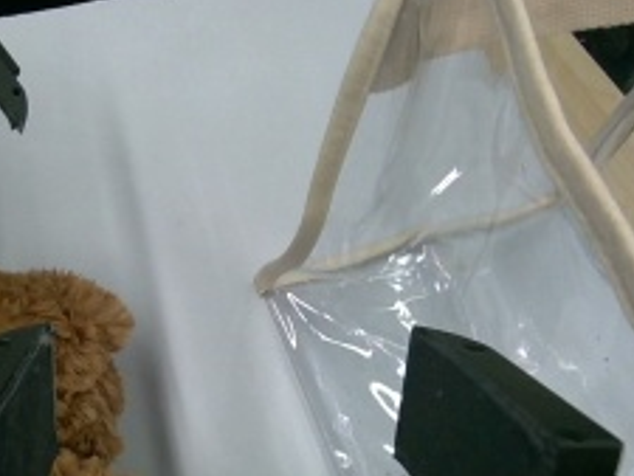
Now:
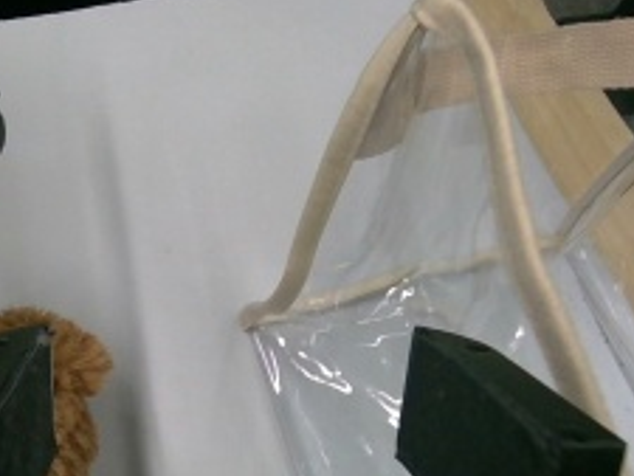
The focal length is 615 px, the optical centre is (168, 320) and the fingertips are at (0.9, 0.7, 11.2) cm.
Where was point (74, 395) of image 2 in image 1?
[100, 346]
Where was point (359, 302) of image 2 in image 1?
[371, 262]
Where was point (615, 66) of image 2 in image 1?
[615, 3]
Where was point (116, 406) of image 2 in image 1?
[139, 362]
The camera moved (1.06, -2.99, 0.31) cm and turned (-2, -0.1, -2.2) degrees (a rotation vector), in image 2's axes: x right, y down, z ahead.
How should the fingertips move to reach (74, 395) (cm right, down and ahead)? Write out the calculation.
In image 1: (100, 346)
Lens distortion: small
Without the rotation = (100, 346) rotated by (2, 0.1, 2.2) degrees = (101, 322)
Disparity in y = 322 - 395 = -73 px
Pixels from centre = 322 - 320 = 2 px
Depth = (focal length * move down - pixels from centre * move ahead) / disparity = (615 * (-2.99) - 2 * 0.31) / (-73) = (-1838.85 - 0.62) / (-73) = -1839.47 / (-73) = 25.2 cm
Right of the camera = (x - centre x) * depth / focal length = (74 - 168) * 25.2 / 615 = -3.9 cm
Down from the camera = (y - centre y) * depth / focal length = (395 - 320) * 25.2 / 615 = 3.1 cm
From the fingertips = (right, down, depth) - fingertips = (-3.9, 3.1, 25.2) - (0.9, 0.7, 11.2) = (-4.8, 2.4, 14.0) cm
Between the fingers? no
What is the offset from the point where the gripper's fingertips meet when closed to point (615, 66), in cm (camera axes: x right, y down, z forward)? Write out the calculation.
In image 1: (615, 3)
Lens distortion: small
Without the rotation = (615, 3) rotated by (2, 0.1, 2.2) degrees = (637, -7)
Disparity in y = -7 - 66 = -73 px
Pixels from centre = -7 - 320 = -327 px
Depth = (focal length * move down - pixels from centre * move ahead) / disparity = (615 * (-2.99) - (-327) * 0.31) / (-73) = (-1838.85 - (-101.37)) / (-73) = -1737.48 / (-73) = 23.8 cm
Right of the camera ≈ 17.5 cm
Down from the camera ≈ -10.0 cm
From the fingertips = (right, down, depth) - fingertips = (17.5, -10.0, 23.8) - (0.9, 0.7, 11.2) = (16.6, -10.7, 12.6) cm
Between the fingers? no
